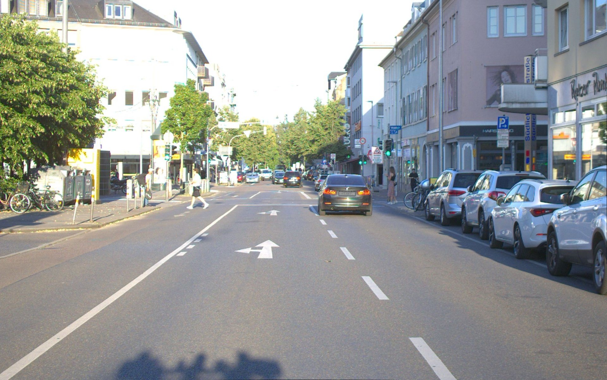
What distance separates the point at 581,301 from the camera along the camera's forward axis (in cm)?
1316

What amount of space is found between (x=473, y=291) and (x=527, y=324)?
118 inches

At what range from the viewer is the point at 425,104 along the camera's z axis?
74373 mm

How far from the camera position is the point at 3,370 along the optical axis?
27.2ft

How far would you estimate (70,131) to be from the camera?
42434 mm

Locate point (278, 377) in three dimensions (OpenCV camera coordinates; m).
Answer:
(-0.16, 1.40, 8.00)

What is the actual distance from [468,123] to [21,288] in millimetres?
43605

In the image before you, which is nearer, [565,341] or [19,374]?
[19,374]

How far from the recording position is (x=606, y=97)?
3137 centimetres

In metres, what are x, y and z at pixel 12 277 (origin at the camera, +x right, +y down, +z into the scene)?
(-4.32, 1.36, 16.19)

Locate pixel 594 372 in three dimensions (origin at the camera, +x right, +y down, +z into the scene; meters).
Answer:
(2.24, 1.41, 8.29)

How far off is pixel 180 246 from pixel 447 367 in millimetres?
14556

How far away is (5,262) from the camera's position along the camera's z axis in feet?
63.4

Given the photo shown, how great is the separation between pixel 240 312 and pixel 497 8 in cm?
4623

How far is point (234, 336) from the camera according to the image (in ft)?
32.8

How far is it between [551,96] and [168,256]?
2117cm

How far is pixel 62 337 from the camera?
9.91m

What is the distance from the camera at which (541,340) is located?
32.5 ft

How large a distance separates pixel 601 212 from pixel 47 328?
746 centimetres

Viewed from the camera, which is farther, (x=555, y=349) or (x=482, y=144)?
(x=482, y=144)

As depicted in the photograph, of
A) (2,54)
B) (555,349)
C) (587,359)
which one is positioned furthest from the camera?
(2,54)

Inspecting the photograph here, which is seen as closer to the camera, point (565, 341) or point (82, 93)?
point (565, 341)

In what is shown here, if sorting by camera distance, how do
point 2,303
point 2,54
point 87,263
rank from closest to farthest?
1. point 2,303
2. point 87,263
3. point 2,54
